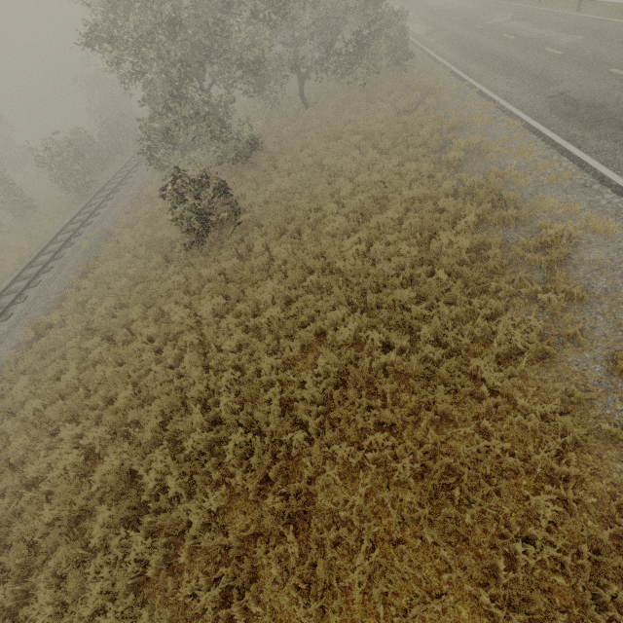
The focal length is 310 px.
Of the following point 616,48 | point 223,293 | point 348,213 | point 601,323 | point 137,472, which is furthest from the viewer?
point 616,48

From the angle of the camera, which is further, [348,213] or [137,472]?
[348,213]

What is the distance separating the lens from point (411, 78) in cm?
1855

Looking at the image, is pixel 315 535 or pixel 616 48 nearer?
pixel 315 535

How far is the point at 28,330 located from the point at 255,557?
11.9 m

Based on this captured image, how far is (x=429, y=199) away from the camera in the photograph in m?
10.0

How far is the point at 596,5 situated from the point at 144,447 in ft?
102

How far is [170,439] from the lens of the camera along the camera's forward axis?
7441mm

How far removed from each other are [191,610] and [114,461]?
334 cm

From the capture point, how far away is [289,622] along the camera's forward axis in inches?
184

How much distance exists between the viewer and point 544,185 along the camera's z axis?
916 centimetres

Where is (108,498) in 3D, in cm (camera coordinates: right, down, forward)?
(-449, 415, 689)

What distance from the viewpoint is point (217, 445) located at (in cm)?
697

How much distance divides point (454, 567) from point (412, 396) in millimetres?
2731

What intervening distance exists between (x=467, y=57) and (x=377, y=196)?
14.0 m

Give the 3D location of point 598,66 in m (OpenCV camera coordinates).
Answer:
(11.47, -9.79, 12.46)

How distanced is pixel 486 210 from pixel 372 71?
14.3 metres

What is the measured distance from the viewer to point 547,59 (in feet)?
47.3

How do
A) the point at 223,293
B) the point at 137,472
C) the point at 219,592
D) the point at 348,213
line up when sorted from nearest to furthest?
1. the point at 219,592
2. the point at 137,472
3. the point at 223,293
4. the point at 348,213

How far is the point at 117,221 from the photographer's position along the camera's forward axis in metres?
16.7

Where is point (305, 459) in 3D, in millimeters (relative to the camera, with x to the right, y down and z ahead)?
(-122, 2867, 6016)

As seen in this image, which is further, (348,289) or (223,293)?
(223,293)

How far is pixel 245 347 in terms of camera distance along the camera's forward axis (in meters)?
8.60
